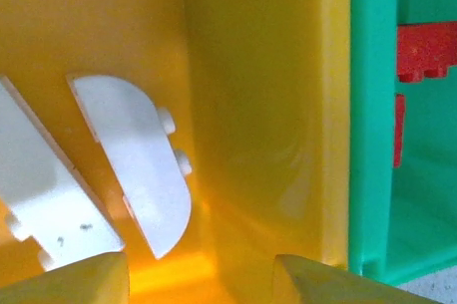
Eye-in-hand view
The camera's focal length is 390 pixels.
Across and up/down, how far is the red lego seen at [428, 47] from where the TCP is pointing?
The move is 3.7 inches right and 1.3 inches up.
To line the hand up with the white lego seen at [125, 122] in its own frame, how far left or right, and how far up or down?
In the gripper frame, pointing the fingers straight at the white lego seen at [125, 122] calls for a shift of 0.9 inches left and 0.9 inches up.
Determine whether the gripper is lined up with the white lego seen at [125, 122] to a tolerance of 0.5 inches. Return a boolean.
False
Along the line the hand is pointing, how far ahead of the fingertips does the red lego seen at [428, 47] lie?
3.6 inches.
